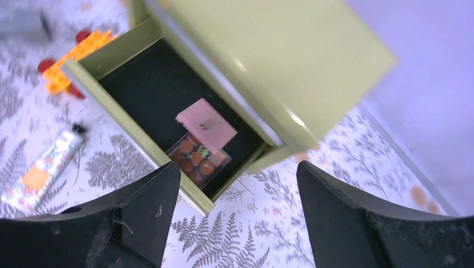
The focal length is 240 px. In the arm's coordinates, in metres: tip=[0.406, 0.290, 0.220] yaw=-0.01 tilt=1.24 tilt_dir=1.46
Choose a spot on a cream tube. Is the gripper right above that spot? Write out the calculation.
Cream tube: pixel (23, 195)
Going straight down, the gripper lands at: (204, 193)
Offset right in the picture ≈ -0.202 m
Offset up in the picture ≈ -0.002 m
Picture right, in the arm's axes = (cos(yaw), sin(yaw)) = (cos(-0.01), sin(-0.01)) = (1.000, -0.010)
Picture up, in the arm's axes = (-sin(yaw), cos(yaw)) = (0.010, 1.000)
Move = offset right × picture right + offset up × picture up = -0.202 × (1.000, -0.010) + (-0.002) × (0.010, 1.000) = (-0.202, 0.000) m
New position = tip + move = (0.406, 0.290) + (-0.202, 0.000) = (0.204, 0.290) m
Distance to move = √((-0.202)² + 0.000²) = 0.202 m
Lined up (within 0.02 m)? 0.202 ≥ 0.02, so no
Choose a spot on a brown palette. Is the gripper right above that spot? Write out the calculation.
Brown palette: pixel (201, 164)
Going straight down, the gripper lands at: (204, 193)
Offset right in the picture ≈ 0.001 m
Offset up in the picture ≈ 0.044 m
Picture right, in the arm's axes = (cos(yaw), sin(yaw)) = (cos(-0.01), sin(-0.01)) = (1.000, -0.010)
Picture up, in the arm's axes = (-sin(yaw), cos(yaw)) = (0.010, 1.000)
Move = offset right × picture right + offset up × picture up = 0.001 × (1.000, -0.010) + 0.044 × (0.010, 1.000) = (0.001, 0.044) m
New position = tip + move = (0.406, 0.290) + (0.001, 0.044) = (0.407, 0.334) m
Distance to move = √(0.001² + 0.044²) = 0.044 m
Lined up (within 0.02 m)? 0.044 ≥ 0.02, so no
